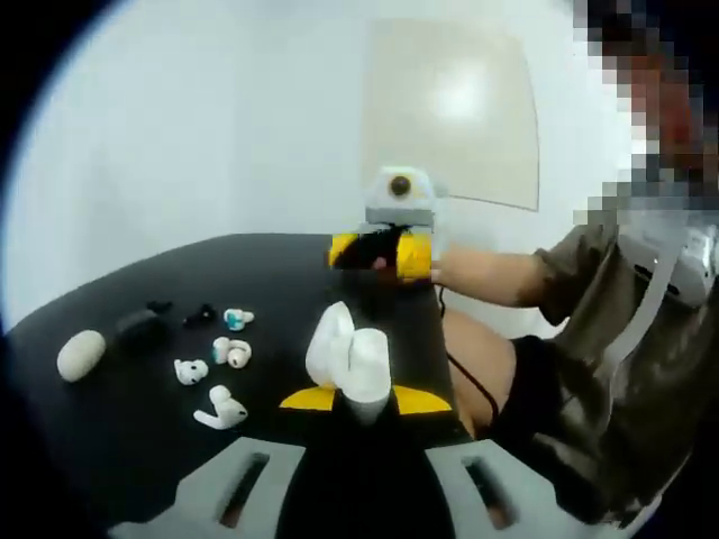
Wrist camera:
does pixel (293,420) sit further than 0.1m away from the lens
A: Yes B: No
B

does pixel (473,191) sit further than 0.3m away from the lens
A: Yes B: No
A

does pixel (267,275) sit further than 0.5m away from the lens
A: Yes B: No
B

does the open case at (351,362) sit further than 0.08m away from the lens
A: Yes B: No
A

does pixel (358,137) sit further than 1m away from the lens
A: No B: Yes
A

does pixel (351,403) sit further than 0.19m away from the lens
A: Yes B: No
B

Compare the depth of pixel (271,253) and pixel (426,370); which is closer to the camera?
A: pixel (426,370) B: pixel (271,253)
A

